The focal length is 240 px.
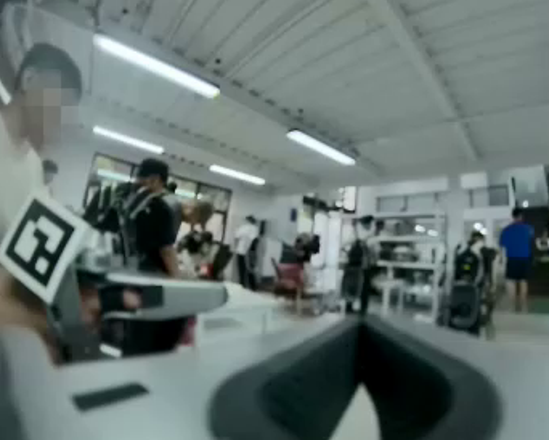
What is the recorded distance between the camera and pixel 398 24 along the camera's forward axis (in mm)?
1162

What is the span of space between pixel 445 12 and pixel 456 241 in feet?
10.944

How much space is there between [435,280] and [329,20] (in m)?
3.458

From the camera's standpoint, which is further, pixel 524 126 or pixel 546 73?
pixel 524 126

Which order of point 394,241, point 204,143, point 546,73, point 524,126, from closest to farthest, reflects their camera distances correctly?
point 546,73 → point 524,126 → point 394,241 → point 204,143

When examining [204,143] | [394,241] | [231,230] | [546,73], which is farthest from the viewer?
[231,230]

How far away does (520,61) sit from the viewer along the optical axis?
107.4cm

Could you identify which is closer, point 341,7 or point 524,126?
point 341,7

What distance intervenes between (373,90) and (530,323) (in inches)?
159.21

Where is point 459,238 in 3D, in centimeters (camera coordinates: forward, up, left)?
(307.1, -36.4, -291.2)

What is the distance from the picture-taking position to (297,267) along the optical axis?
4.305m

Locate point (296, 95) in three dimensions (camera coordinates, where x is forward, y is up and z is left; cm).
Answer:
(271.1, 149.1, -19.1)

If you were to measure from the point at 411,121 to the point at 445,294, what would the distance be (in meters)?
2.797

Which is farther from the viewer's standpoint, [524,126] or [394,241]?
[394,241]

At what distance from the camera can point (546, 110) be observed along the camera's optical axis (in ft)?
4.526

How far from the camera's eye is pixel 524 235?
7.641 feet

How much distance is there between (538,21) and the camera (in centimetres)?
67.6

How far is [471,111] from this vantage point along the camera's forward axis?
1.999 meters

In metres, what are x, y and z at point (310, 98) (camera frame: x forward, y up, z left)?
(2.704, 1.466, -0.369)

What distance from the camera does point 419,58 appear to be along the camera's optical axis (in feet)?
4.515

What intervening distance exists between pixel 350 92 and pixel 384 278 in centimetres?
284.0

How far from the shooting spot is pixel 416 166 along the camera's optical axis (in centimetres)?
389.9

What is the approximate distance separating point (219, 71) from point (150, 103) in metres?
1.586
